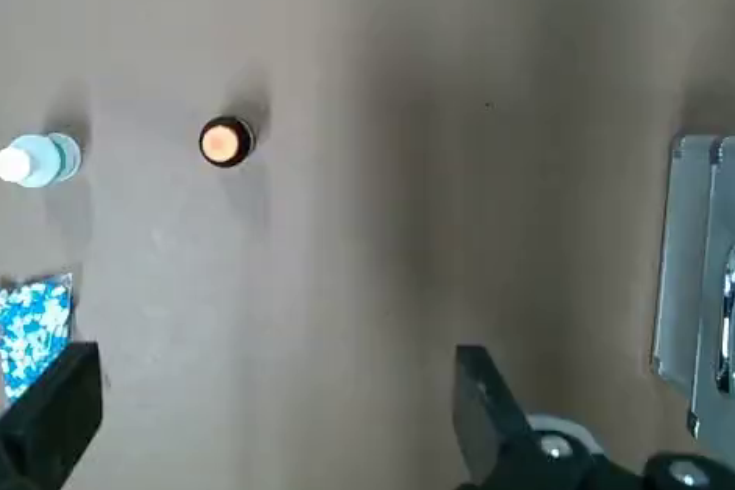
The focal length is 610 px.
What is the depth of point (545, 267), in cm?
61.2
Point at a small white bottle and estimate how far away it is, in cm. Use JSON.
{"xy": [35, 161], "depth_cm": 50.3}
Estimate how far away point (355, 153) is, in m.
0.60
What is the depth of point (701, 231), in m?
0.55
